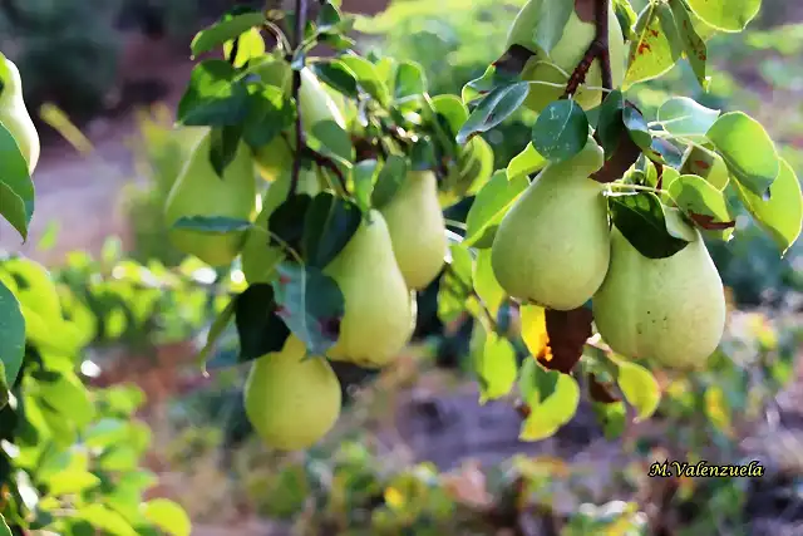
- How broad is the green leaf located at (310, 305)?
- 3.6 centimetres
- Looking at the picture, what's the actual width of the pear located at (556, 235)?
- 5.7 centimetres
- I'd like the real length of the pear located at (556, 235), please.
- 8.9 centimetres
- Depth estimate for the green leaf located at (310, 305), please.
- 74.3 centimetres
